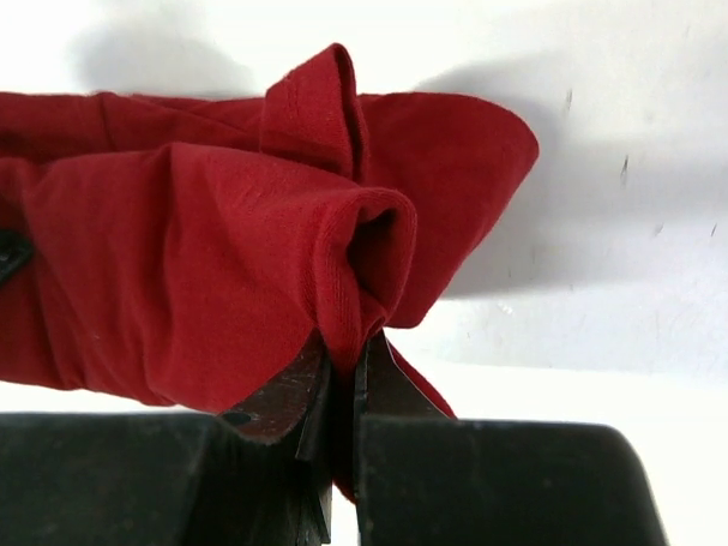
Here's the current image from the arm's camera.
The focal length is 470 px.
In camera coordinates, the point at (18, 207) has a depth of 0.205 m.
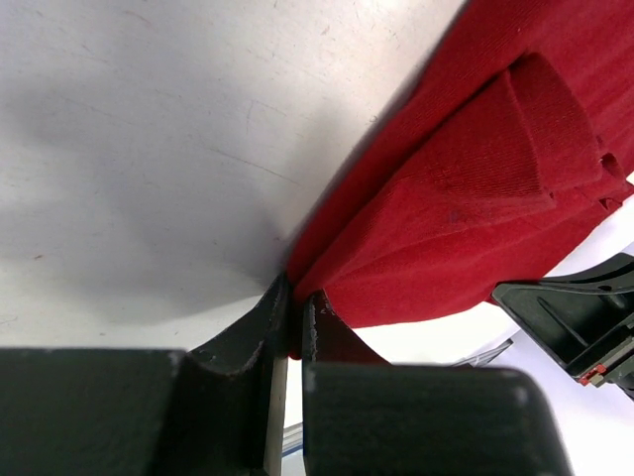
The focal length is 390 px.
In camera coordinates, the point at (234, 66) has a depth of 0.079 m.
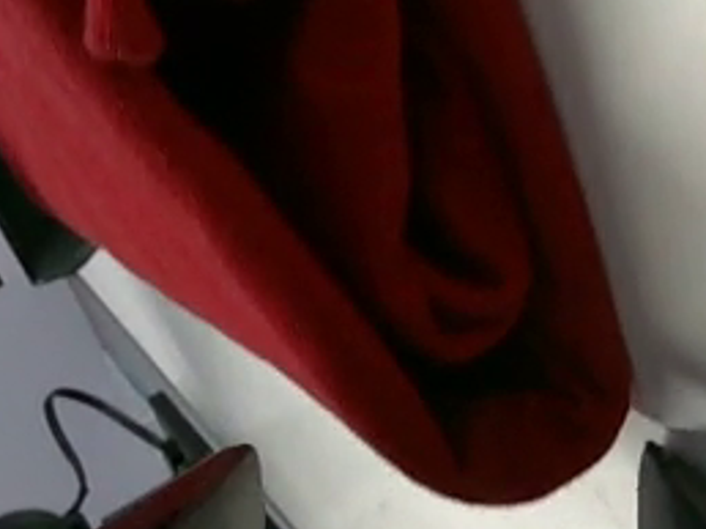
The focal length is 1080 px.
In camera coordinates, the point at (72, 75) has a depth of 0.112 m.
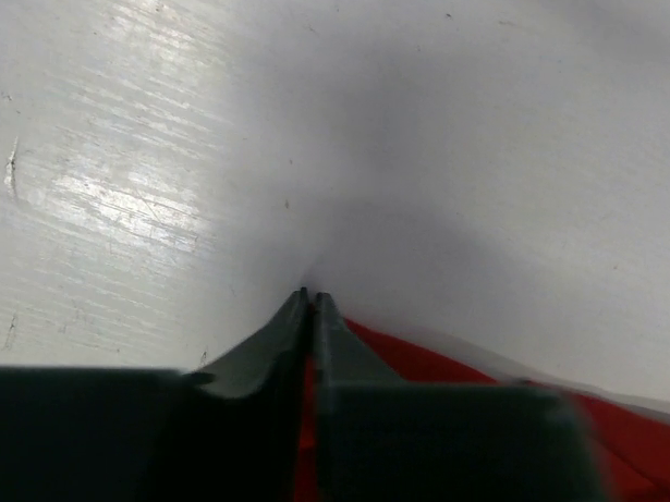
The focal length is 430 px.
In camera coordinates, the point at (448, 124) has a depth of 0.134 m.
